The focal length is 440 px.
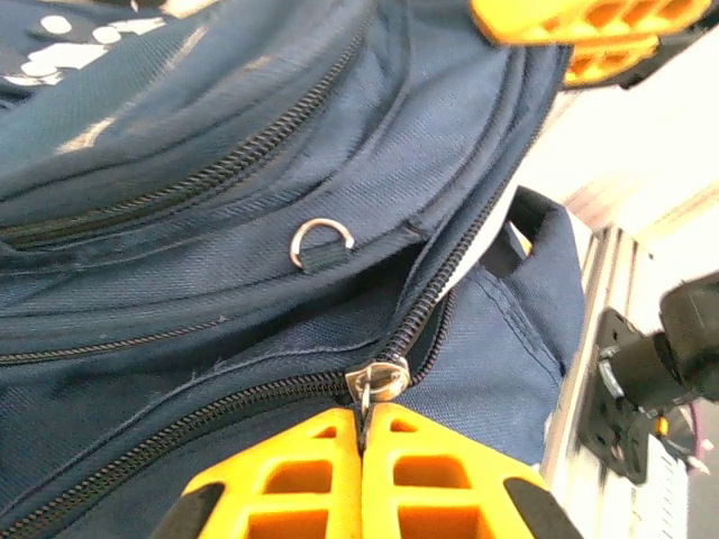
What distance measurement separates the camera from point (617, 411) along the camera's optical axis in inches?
16.35

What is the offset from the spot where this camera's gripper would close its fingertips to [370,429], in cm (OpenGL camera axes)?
(0.2, 0.5, 1.5)

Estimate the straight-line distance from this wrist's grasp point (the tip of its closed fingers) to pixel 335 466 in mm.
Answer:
27

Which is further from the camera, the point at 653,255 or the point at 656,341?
the point at 653,255

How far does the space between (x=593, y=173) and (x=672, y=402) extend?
14.64 inches

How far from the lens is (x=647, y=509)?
37.6cm

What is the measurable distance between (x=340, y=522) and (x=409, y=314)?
5.5 centimetres

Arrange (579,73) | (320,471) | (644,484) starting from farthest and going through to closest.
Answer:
(644,484), (579,73), (320,471)

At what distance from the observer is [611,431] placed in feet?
1.308

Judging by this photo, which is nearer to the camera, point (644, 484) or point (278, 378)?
point (278, 378)

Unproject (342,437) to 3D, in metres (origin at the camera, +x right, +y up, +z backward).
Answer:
(-0.002, -0.030, -0.076)

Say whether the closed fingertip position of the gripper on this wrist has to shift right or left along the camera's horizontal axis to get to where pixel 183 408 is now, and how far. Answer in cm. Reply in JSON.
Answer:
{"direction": "left", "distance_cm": 4.2}

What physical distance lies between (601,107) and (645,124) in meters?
0.060

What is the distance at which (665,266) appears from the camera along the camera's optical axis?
0.666 meters

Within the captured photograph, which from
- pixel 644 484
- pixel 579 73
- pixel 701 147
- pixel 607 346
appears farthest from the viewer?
pixel 701 147

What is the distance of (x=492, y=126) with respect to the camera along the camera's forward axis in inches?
4.79

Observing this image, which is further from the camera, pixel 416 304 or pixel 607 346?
pixel 607 346

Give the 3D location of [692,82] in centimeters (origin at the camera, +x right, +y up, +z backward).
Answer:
(42.2, 23.0, -54.1)

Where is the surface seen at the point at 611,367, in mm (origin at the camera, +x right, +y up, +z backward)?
(257, -101, -435)

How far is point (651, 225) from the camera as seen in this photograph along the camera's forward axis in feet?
2.138

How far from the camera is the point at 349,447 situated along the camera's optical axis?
72 mm

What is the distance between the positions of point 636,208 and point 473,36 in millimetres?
655

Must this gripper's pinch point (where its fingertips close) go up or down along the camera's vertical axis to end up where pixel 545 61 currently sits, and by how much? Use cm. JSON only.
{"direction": "up", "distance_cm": 9.3}

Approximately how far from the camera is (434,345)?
114 millimetres

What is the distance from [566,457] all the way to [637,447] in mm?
86

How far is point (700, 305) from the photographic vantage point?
1.178 ft

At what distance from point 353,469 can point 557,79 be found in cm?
12.2
